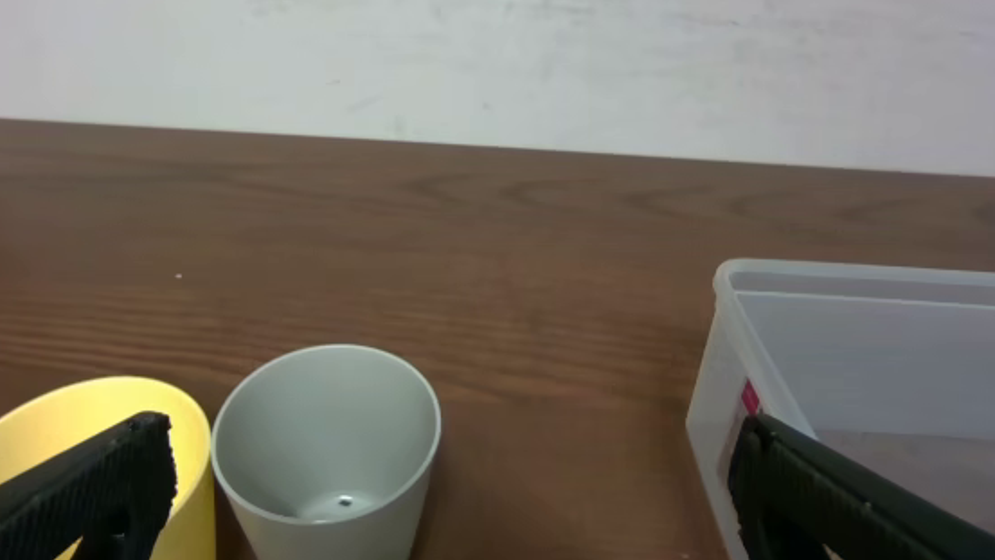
the yellow cup located at (74, 411) left/right of gripper: Left
the container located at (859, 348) along-axis offset from the jaw tips: 6.7 inches
TCP lateral offset to the white cup located at (326, 427): 2.1 inches to the left
sideways move to the container: 8.1 inches to the right
